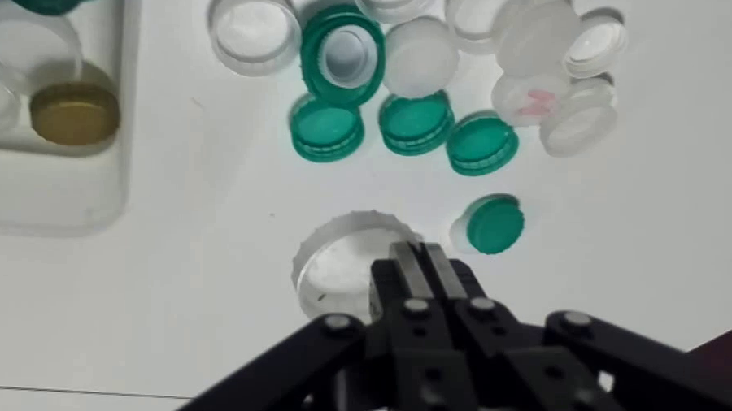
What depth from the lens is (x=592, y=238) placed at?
1.480ft

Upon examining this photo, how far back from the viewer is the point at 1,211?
303mm

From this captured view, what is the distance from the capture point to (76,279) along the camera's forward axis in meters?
0.36

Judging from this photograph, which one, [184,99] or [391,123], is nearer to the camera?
[184,99]

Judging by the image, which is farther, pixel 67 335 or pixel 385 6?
pixel 67 335

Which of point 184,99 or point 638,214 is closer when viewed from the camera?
point 184,99

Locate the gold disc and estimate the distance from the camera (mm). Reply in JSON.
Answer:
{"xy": [76, 118], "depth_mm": 242}

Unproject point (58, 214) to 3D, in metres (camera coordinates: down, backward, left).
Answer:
(0.005, -0.313, 0.182)

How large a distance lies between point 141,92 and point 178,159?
49 mm

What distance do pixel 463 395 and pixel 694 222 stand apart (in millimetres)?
443

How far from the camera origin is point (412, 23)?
265 mm

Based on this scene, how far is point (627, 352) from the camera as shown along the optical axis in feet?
0.38

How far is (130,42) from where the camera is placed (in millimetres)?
238

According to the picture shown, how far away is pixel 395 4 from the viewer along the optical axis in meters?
0.26

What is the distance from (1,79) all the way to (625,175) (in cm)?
37.4

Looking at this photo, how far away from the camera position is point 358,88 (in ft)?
0.86

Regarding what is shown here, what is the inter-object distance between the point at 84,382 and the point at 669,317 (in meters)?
0.58

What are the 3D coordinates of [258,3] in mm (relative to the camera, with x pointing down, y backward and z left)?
(-88, -240, 47)
